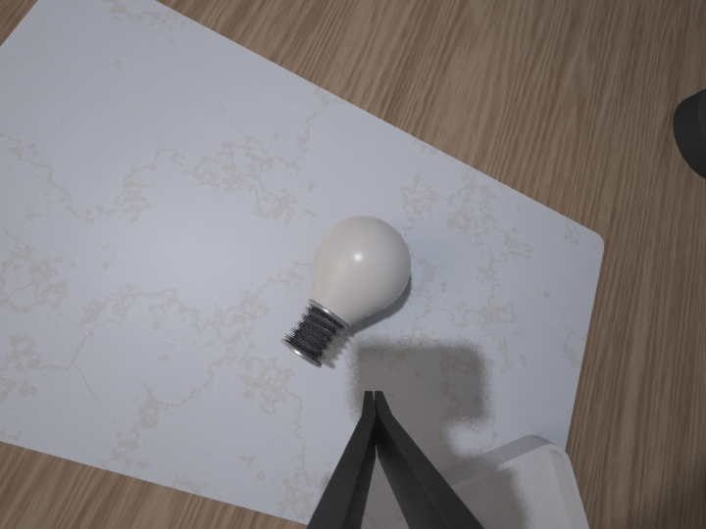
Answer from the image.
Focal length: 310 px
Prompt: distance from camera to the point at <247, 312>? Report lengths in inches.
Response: 7.1 in

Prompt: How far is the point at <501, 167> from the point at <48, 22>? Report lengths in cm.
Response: 30.6 cm

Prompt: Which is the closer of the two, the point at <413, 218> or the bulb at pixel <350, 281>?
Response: the bulb at pixel <350, 281>

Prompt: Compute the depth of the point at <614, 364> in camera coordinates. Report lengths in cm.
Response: 23.9 cm

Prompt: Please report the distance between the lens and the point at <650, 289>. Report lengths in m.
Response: 0.259 m

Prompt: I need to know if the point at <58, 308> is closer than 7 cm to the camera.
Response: no

